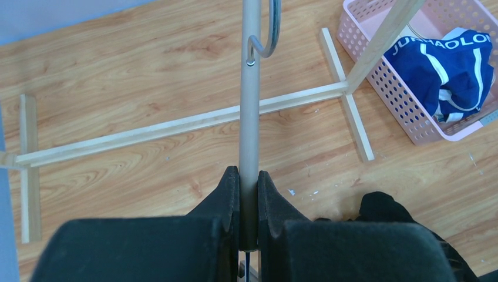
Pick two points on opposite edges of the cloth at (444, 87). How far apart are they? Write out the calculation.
Actual size ≈ 14.2 cm
Opposite edges: (436, 39), (450, 121)
Size in the image = √((450 − 436)² + (121 − 39)²) = 83 px
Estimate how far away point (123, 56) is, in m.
0.51
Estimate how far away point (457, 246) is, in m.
0.42
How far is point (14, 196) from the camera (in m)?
0.45
